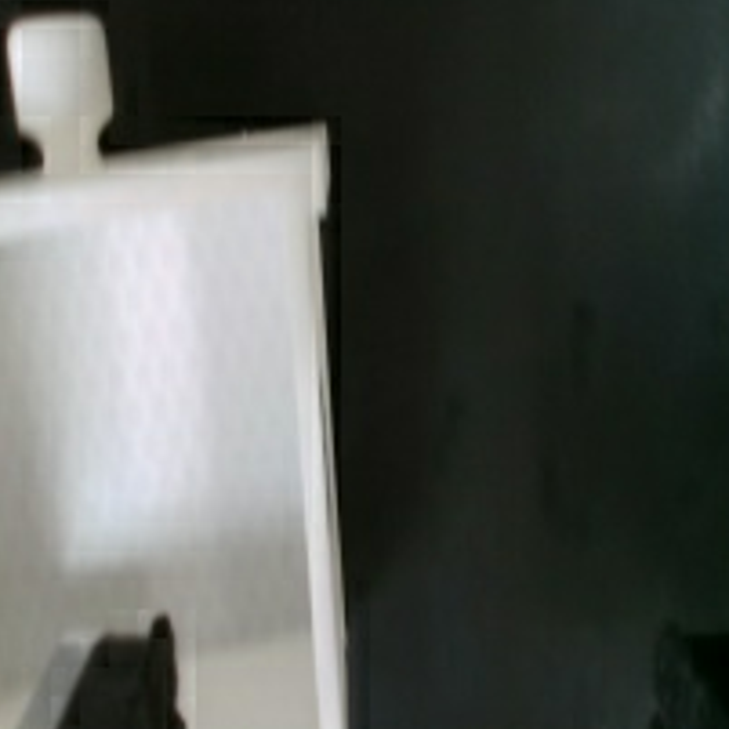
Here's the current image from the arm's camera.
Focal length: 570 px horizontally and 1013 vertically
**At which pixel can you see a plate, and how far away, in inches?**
Not found.

**Give me the range from the camera to point x=324, y=328. I need it in inches.**
Approximately 6.3 inches.

**the depth at point x=30, y=556 in inches?**
Approximately 6.7 inches.

